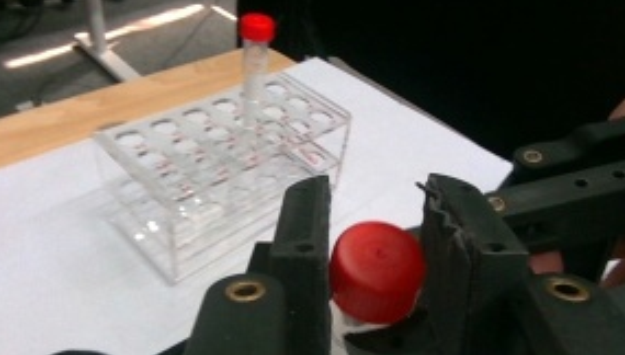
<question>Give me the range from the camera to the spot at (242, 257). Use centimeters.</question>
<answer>32.6 centimeters</answer>
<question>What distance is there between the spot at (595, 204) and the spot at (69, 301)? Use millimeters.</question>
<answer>282 millimeters</answer>
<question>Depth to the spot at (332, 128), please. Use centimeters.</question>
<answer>34.0 centimeters</answer>
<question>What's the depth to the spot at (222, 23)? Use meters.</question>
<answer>2.125 meters</answer>
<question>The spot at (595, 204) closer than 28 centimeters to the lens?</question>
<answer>yep</answer>
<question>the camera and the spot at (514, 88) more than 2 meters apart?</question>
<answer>nope</answer>
